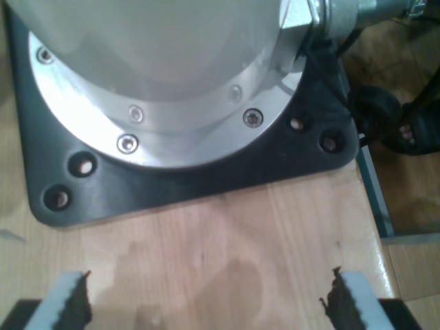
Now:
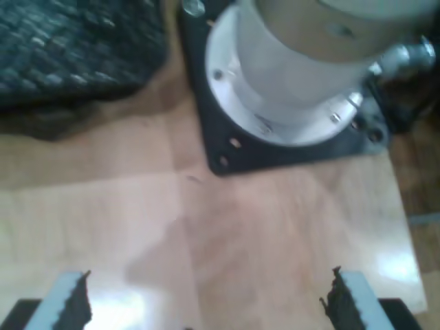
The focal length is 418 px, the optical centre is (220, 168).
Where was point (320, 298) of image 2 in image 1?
out of view
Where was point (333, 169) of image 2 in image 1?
[258, 203]
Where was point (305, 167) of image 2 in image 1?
[209, 202]
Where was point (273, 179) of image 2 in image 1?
[151, 227]
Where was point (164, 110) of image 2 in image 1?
out of view
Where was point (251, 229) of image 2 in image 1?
[111, 320]
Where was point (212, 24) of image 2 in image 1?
out of view
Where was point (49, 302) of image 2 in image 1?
on the gripper
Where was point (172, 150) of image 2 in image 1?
out of view
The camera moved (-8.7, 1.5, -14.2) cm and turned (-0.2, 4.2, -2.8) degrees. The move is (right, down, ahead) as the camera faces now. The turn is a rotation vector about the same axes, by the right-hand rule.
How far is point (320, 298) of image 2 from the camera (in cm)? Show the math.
Match in image 1: out of view, so can't triangulate
Estimated depth ≈ 31.8 cm
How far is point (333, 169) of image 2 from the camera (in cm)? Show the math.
Match in image 1: (258, 203)
Lens distortion: small
Without the rotation = (258, 203) rotated by (0.2, -4.2, 2.8) degrees = (226, 202)
Disparity in x = 226 − 333 = -107 px
Pixels from centre = 226 − 220 = 6 px
Depth = (focal length × move right − pixels from centre × move ahead) / disparity = (418 × (-8.7) − 6 × (-14.2)) / (-107) = (-3636.6 − (-85.2)) / (-107) = -3551.4 / (-107) = 33.2 cm
